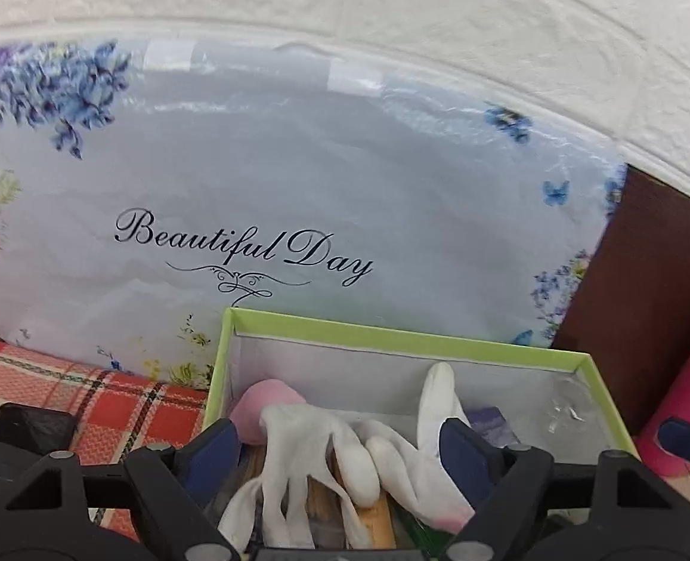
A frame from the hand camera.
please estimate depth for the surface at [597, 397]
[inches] Maybe 11.3 inches.
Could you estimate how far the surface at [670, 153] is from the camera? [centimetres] The surface at [670, 153] sits about 25.8 centimetres away.
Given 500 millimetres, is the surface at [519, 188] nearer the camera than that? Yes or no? Yes
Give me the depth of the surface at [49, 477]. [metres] Roughly 0.074 metres.
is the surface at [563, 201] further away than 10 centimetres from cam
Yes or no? Yes
